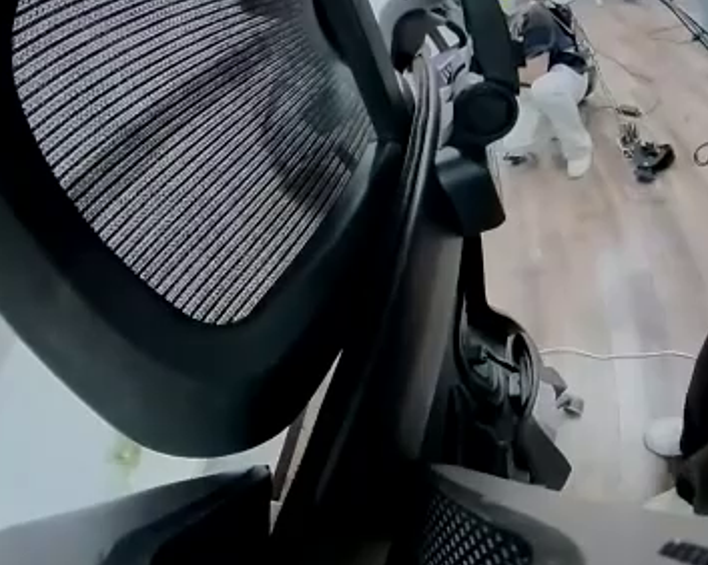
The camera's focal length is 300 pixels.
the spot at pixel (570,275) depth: 1.04 m
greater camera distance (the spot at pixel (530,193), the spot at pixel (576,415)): the spot at pixel (530,193)
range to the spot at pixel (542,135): 1.44 m
